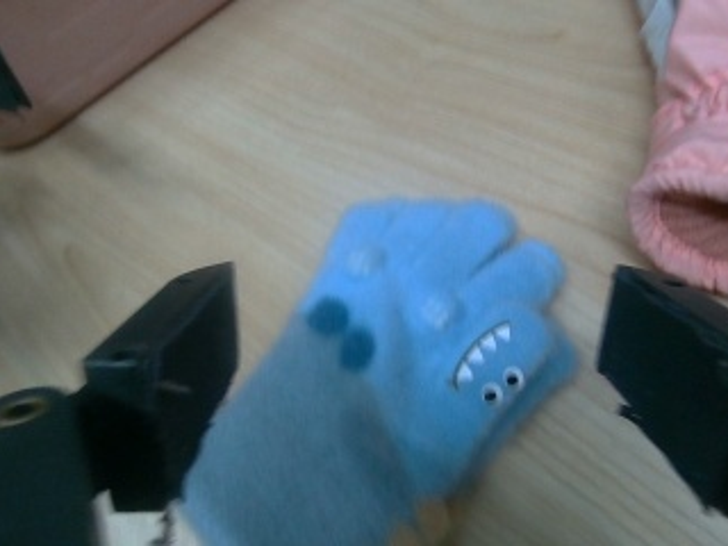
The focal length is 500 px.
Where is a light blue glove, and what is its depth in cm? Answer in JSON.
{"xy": [424, 351], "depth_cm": 15.5}
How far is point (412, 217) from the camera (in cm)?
18.8
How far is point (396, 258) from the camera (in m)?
0.177
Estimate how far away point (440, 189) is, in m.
0.200
